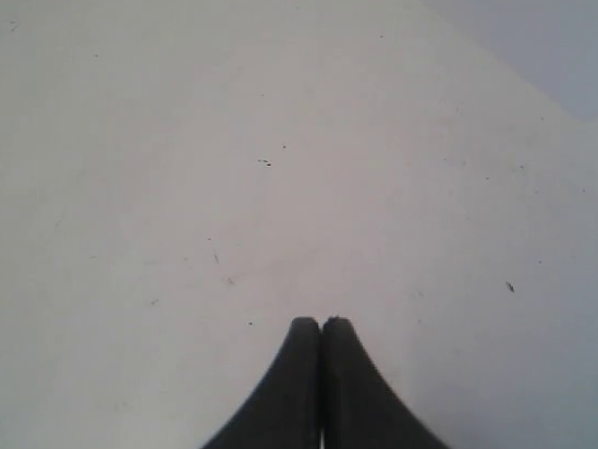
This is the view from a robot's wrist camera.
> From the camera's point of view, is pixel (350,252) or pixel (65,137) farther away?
pixel (65,137)
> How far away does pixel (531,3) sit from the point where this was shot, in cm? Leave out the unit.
38.6
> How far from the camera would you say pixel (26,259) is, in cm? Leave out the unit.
26.6
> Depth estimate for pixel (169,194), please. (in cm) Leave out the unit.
28.7
